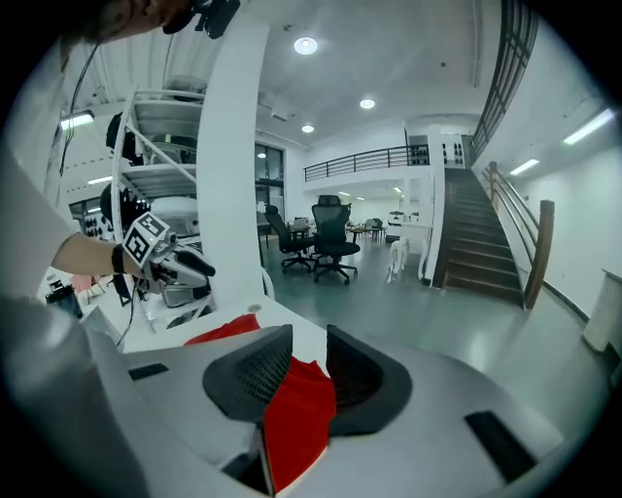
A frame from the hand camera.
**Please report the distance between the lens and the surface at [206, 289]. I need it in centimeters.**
approximately 86.8 cm

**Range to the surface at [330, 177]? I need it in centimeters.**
approximately 606.5 cm

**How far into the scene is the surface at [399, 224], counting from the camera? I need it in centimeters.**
approximately 430.7 cm

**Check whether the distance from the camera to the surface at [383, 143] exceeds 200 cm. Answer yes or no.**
yes

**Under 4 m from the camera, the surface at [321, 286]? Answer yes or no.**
yes

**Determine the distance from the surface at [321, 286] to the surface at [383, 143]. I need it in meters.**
approximately 6.032 m

